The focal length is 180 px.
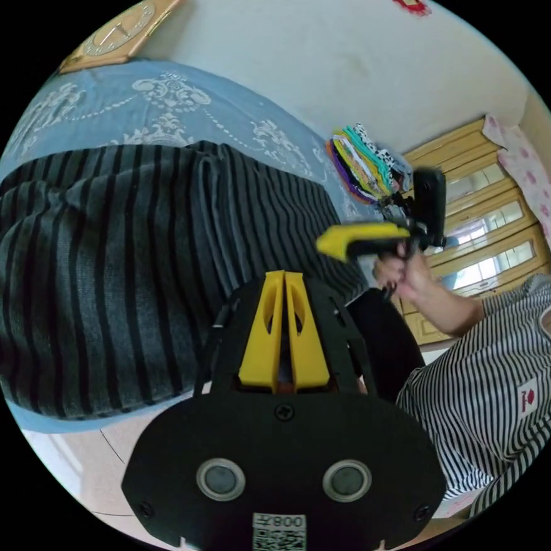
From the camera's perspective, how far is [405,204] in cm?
104.3

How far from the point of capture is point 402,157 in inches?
43.60

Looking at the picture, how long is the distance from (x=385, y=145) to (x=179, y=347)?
6.659ft

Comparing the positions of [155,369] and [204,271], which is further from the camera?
[204,271]

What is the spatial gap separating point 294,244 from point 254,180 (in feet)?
0.551

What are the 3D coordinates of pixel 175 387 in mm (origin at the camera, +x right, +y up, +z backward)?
(-106, -115, -143)

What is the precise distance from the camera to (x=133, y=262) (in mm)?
158

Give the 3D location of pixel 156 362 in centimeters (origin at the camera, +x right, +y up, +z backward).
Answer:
(-12.3, -8.7, -14.2)

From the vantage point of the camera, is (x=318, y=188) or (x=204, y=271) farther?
(x=318, y=188)

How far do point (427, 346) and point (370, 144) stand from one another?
2215 mm

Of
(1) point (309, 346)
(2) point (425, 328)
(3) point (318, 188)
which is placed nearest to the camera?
(1) point (309, 346)

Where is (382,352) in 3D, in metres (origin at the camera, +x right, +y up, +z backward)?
(0.369, -0.267, -0.503)

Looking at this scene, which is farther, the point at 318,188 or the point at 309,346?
the point at 318,188

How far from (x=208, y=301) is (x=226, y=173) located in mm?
243

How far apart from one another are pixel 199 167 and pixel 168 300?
23.3 cm

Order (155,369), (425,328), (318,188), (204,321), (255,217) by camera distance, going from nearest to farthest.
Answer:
(155,369)
(204,321)
(255,217)
(318,188)
(425,328)

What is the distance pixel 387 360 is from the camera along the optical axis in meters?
0.473

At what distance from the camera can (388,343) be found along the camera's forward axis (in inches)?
19.96

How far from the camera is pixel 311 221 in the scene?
0.431 metres

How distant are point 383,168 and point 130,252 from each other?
1139 millimetres

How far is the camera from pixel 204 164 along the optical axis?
0.266 meters

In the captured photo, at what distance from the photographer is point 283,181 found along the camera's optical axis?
16.35 inches

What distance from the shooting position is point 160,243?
0.646ft
